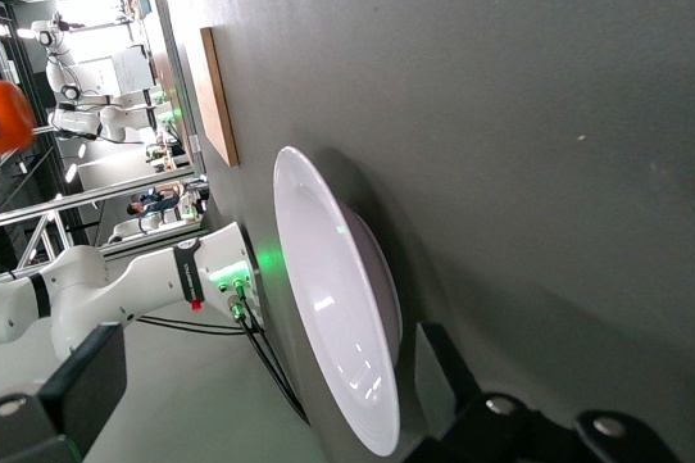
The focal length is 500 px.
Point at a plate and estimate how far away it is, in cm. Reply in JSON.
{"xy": [343, 285], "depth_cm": 39.8}
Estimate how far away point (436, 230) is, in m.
0.247
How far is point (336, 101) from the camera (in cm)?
33.8
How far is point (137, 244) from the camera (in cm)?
158.2
